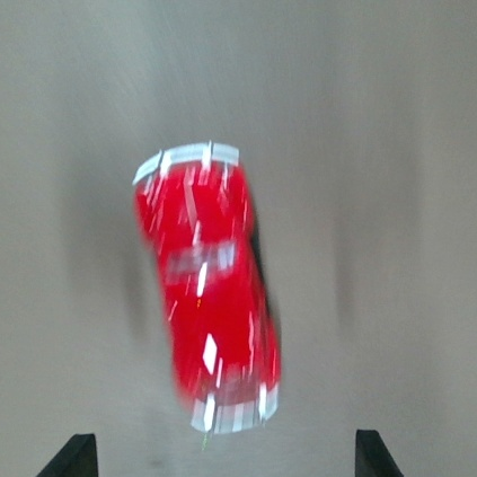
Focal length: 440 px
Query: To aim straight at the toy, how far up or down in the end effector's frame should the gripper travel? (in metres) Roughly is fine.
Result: up 0.06 m
